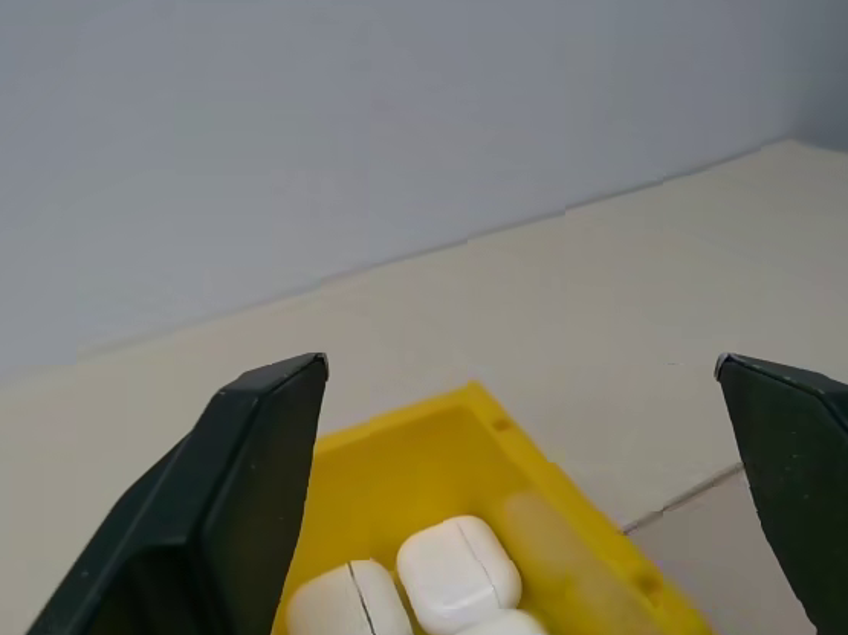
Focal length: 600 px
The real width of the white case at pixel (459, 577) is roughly 4.1 cm.
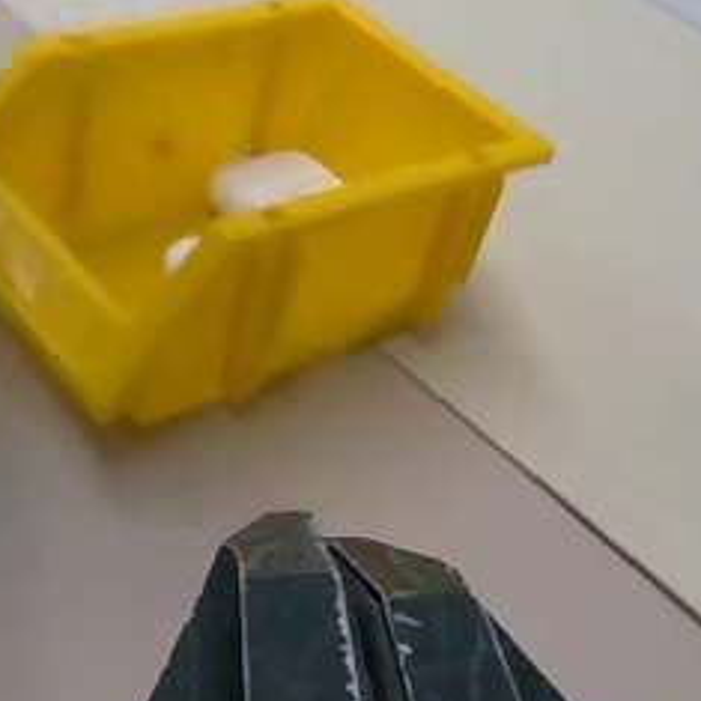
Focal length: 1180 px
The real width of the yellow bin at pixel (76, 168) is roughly 14.7 cm.
